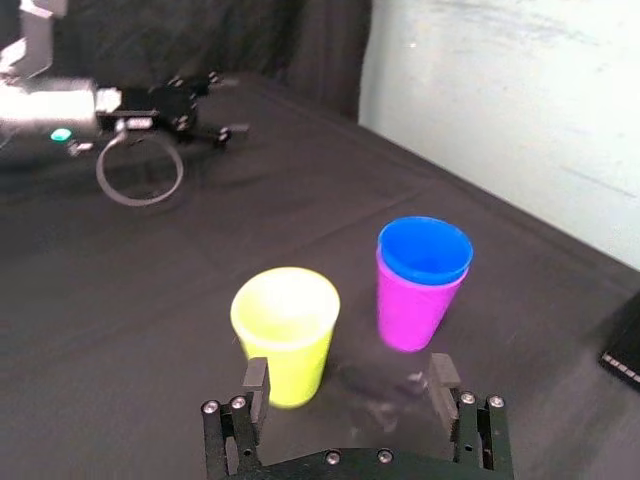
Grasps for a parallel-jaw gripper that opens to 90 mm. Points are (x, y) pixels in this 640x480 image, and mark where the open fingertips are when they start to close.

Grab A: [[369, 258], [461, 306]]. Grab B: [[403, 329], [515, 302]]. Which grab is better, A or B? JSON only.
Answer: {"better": "A", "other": "slips"}

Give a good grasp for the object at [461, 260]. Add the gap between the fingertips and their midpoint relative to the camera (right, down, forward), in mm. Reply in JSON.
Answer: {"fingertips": [[361, 260], [477, 290]], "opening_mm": 85, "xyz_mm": [68, 21, 287]}

